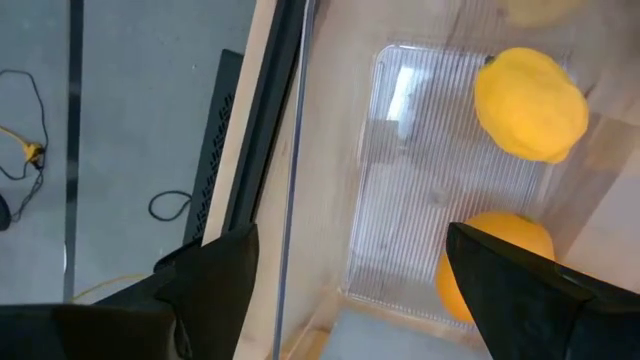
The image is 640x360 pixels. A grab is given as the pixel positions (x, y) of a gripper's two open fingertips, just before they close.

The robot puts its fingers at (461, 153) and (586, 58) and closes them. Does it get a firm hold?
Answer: Yes

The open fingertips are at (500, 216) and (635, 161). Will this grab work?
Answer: No

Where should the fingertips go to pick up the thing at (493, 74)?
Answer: [[471, 147], [571, 65]]

